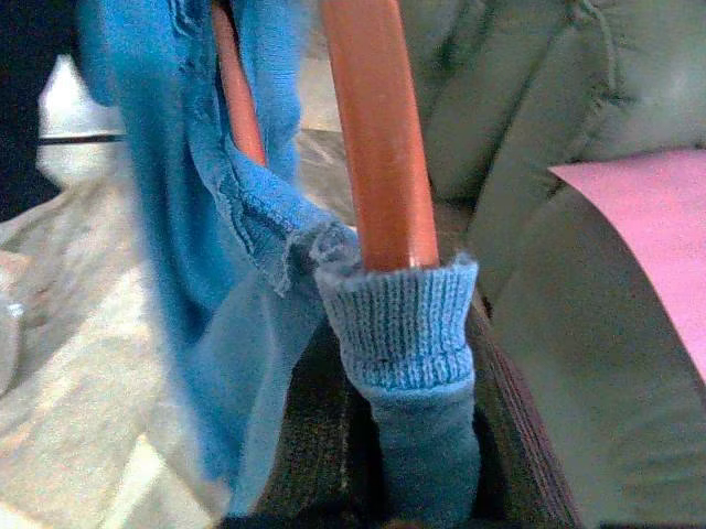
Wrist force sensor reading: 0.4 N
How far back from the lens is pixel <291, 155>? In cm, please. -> around 15.2 centimetres
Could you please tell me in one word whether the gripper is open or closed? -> Open
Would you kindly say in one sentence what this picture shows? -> Two orange rod-like fingers are inside a blue knitted garment, with a grey-green cushioned surface and a pink sheet to the right and crumpled pale material to the left.
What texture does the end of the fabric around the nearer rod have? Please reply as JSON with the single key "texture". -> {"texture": "ribbed"}
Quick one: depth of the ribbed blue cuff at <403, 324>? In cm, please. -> around 5.6 centimetres
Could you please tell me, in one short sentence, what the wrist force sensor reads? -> The wrist force sensor reads 0.4 N.
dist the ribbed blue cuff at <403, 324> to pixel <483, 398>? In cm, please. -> around 1.8 centimetres
